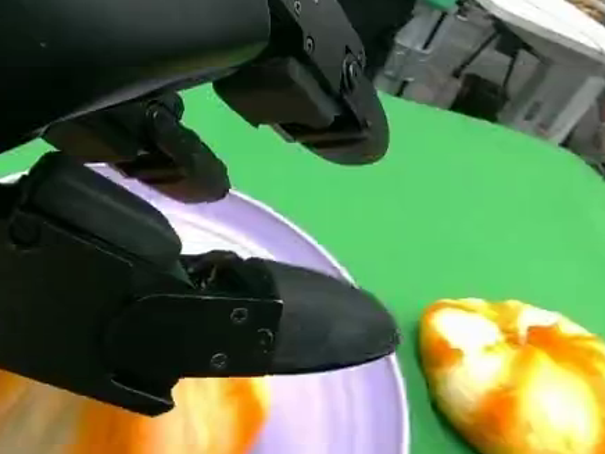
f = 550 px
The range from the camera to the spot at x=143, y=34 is 6.5 centimetres.
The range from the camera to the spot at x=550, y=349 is 26.0 centimetres.
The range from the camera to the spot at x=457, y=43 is 323.2 centimetres.
